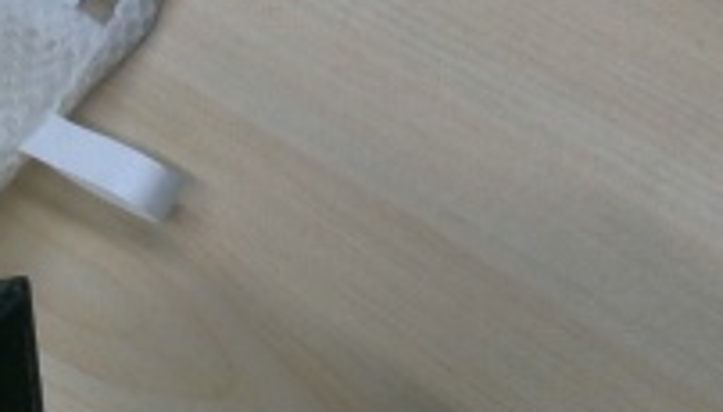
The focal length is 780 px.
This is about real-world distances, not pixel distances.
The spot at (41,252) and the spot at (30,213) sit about 1cm from each other.
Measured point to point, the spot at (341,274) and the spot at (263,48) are 5cm apart.
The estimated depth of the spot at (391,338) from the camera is 15cm.
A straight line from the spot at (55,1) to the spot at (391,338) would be 10cm long.
